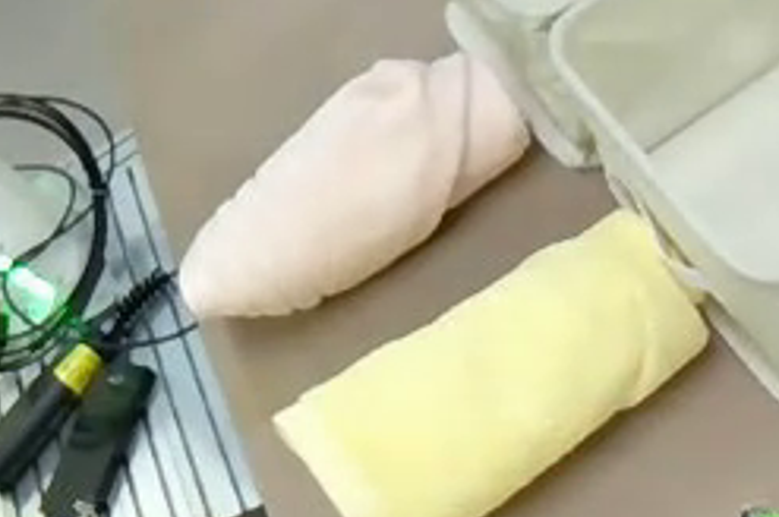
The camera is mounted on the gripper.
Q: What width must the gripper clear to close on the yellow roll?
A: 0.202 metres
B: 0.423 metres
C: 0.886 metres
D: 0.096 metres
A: D
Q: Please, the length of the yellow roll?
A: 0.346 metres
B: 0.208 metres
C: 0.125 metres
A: B
